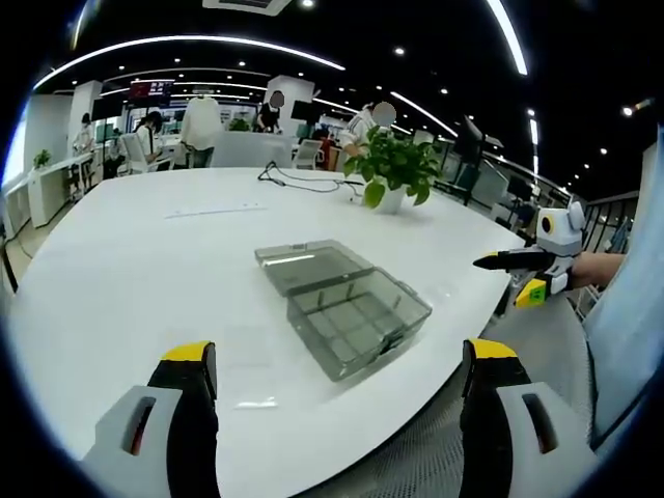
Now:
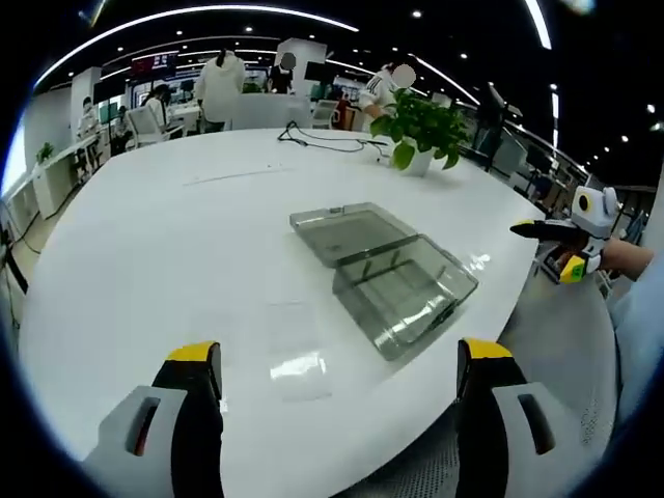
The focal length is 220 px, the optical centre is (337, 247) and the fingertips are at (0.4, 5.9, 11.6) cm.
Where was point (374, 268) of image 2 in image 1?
[328, 298]
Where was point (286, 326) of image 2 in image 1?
[244, 347]
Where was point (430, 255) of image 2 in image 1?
[385, 287]
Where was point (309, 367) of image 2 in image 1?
[261, 384]
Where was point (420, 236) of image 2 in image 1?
[375, 268]
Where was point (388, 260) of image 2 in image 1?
[343, 292]
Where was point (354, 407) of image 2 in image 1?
[299, 422]
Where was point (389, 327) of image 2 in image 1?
[337, 351]
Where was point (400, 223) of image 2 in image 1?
[359, 258]
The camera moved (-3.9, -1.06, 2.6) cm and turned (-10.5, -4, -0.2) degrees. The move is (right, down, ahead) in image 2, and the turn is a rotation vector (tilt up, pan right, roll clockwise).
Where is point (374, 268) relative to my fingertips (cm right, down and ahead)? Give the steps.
Same point in image 1: (328, 298)
Lens distortion: small
Corrected for the turn = (328, 298) rotated by (10.5, 4, 0.2) degrees = (343, 257)
Shift in x = 343 - 374 = -31 px
Pixels from centre = 343 - 337 = 6 px
Depth = (focal length * move right - pixels from centre * move ahead) / shift = (220 * (-3.9) - 6 * 2.6) / (-31) = (-858 - 15.6) / (-31) = -873.6 / (-31) = 28.2 cm
Right of the camera = (x - centre x) * depth / focal length = (374 - 337) * 28.2 / 220 = 4.7 cm
Down from the camera = (y - centre y) * depth / focal length = (268 - 247) * 28.2 / 220 = 2.7 cm
From the fingertips = (right, down, depth) - fingertips = (4.7, 2.7, 28.2) - (0.4, 5.9, 11.6) = (4.3, -3.2, 16.6) cm
If I closed now, would that point be between the fingertips? no
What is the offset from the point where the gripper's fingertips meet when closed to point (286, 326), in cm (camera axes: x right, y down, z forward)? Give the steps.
Same point in image 1: (244, 347)
Lens distortion: too large to triangulate
Depth: about 20.9 cm
Right of the camera: about -5.2 cm
Down from the camera: about 8.0 cm
From the fingertips = (right, down, depth) - fingertips = (-5.2, 8.0, 20.9) - (0.4, 5.9, 11.6) = (-5.6, 2.1, 9.3) cm
If I closed now, would that point be between the fingertips? no
